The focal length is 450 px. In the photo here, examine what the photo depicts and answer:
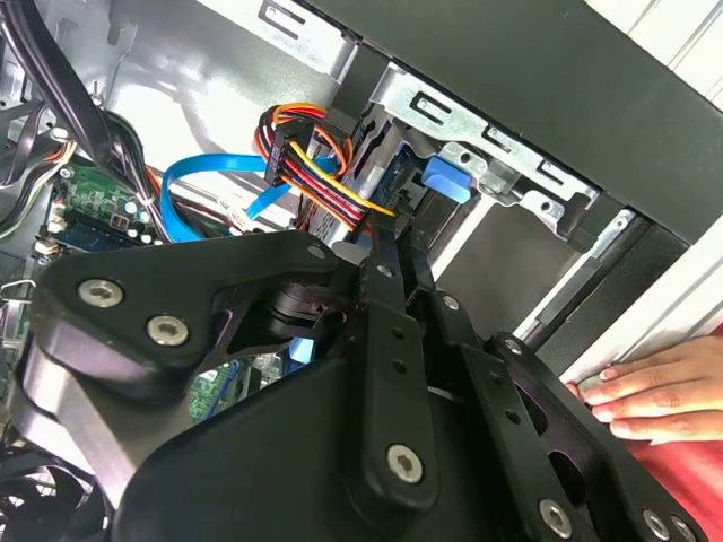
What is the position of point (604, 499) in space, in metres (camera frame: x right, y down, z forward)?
(0.048, 0.045, 0.086)

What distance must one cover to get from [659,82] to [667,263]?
6.3cm

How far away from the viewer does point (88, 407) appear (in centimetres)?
6.7

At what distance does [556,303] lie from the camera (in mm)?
169

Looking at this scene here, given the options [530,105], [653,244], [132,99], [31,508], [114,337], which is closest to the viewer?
[114,337]

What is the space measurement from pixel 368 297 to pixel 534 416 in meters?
0.050

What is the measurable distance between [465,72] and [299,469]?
0.107 metres

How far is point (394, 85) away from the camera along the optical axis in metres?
0.127

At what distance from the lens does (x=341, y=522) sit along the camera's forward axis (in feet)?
0.197

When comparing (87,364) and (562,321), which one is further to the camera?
(562,321)

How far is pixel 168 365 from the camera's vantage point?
0.220 ft

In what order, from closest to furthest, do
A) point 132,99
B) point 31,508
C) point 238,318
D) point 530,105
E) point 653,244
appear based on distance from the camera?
point 238,318
point 530,105
point 653,244
point 132,99
point 31,508

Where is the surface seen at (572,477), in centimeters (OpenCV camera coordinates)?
(4.7, 4.6, 9.8)

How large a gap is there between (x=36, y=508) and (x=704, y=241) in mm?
550

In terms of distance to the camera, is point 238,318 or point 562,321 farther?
point 562,321

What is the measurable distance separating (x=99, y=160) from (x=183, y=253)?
15.0cm

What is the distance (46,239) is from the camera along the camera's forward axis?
29.1 centimetres

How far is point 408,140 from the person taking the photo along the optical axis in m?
0.154

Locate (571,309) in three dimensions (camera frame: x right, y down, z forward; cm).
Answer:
(7.9, 1.6, 16.6)

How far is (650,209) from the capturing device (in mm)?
146

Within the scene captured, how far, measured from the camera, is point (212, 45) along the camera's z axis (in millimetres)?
268

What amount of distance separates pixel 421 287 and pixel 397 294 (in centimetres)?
1.8
